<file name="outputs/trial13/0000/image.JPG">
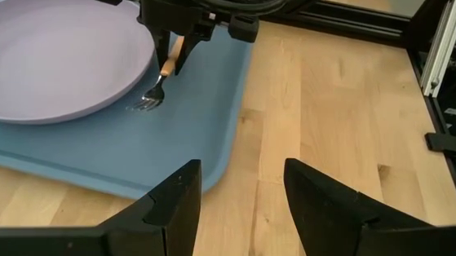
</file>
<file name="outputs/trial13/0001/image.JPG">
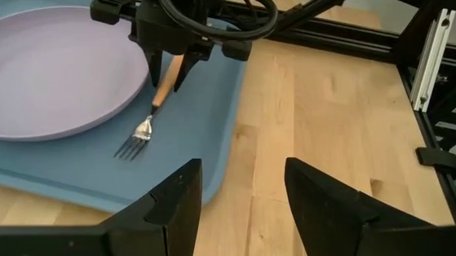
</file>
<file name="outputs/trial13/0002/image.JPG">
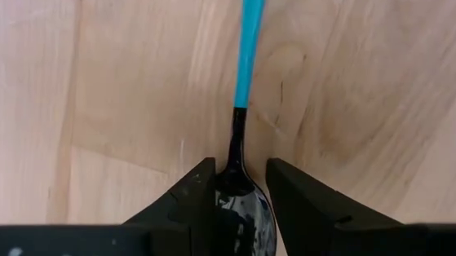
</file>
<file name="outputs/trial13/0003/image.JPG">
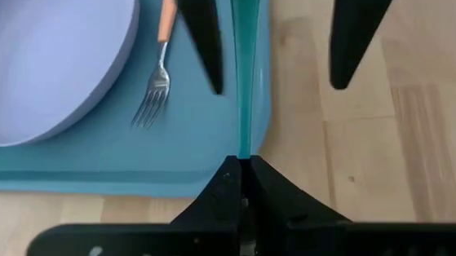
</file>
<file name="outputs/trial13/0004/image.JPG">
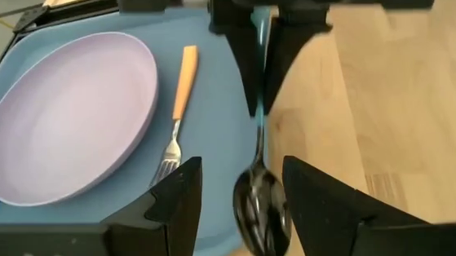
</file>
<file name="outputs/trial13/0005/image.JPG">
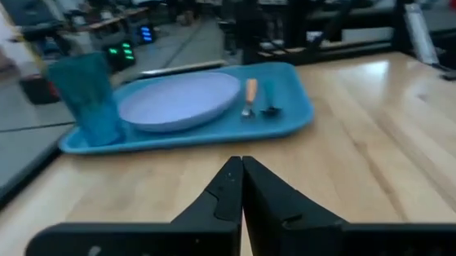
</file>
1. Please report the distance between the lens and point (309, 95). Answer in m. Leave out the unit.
0.513
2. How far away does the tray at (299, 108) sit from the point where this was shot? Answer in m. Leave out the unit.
0.455
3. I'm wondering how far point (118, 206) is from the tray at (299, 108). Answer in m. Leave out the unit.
0.318
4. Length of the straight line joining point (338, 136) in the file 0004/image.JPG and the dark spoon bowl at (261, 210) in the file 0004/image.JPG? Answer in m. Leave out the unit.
0.138
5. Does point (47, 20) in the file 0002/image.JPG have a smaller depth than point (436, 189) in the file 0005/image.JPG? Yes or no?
Yes
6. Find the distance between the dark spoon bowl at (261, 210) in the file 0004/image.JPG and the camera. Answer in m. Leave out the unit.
0.150
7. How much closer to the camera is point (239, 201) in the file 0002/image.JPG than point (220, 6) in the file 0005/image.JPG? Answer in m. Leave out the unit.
0.396
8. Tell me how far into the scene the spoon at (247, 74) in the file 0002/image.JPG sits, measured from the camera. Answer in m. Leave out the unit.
0.099
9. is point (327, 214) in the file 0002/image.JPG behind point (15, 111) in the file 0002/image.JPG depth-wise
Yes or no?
No
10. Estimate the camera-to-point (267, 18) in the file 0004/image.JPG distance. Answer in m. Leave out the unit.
0.171
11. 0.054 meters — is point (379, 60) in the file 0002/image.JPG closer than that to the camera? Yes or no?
No
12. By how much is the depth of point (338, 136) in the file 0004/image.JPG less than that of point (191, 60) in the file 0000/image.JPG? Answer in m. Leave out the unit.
0.121
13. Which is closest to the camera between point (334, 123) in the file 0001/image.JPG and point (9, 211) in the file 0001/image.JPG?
point (9, 211) in the file 0001/image.JPG
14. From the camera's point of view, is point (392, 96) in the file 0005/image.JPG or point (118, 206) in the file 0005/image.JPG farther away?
point (392, 96) in the file 0005/image.JPG
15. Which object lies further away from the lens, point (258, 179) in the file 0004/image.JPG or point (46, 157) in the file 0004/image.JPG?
point (46, 157) in the file 0004/image.JPG
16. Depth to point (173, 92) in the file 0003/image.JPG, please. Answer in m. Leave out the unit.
0.236
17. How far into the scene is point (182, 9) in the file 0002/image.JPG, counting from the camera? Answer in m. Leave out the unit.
0.095
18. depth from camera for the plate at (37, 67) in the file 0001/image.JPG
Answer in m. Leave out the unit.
0.348
